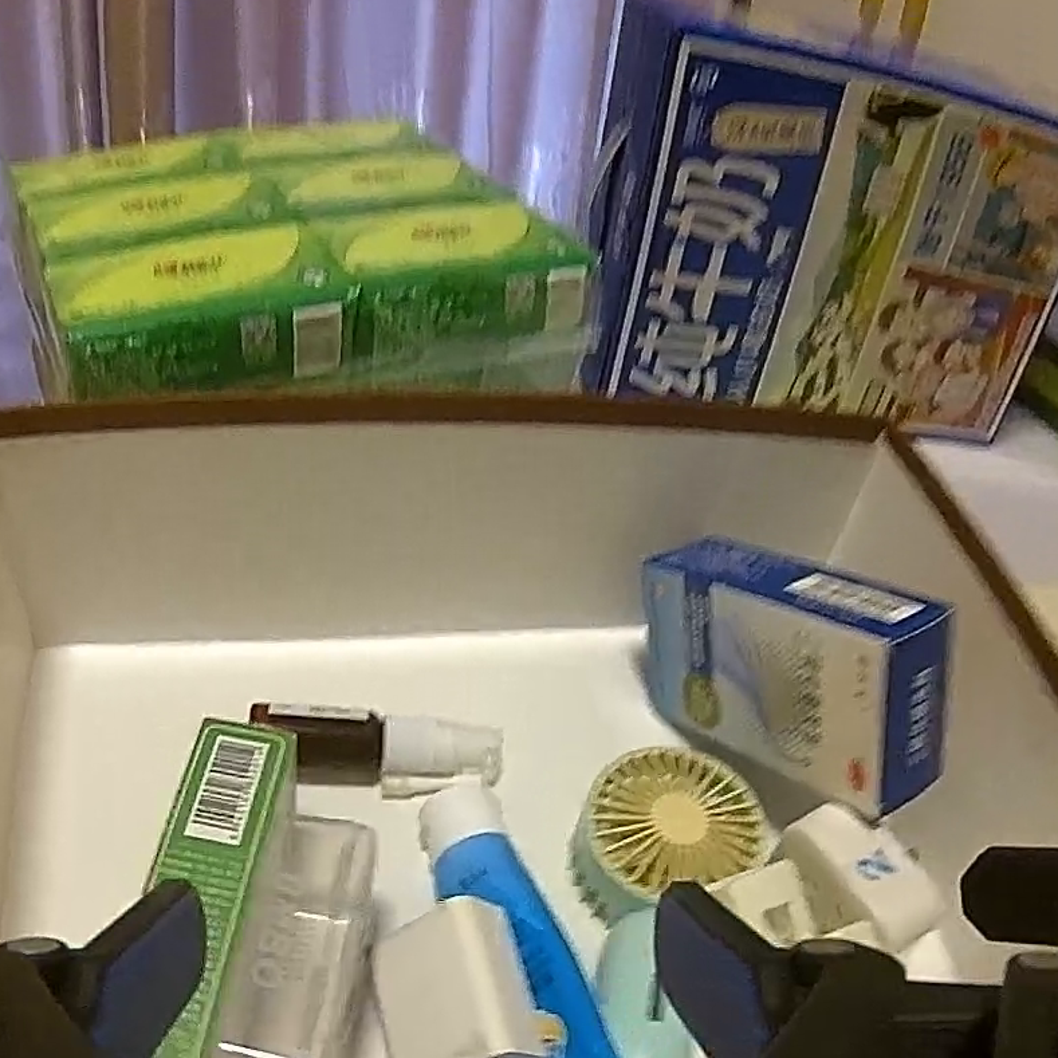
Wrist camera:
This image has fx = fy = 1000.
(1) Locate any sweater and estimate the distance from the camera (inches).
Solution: can't see any sweater
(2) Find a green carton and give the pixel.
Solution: (x=217, y=862)
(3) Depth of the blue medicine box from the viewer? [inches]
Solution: 12.3 inches
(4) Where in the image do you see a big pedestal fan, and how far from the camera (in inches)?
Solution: not in this picture
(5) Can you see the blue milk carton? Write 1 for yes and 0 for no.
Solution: 1
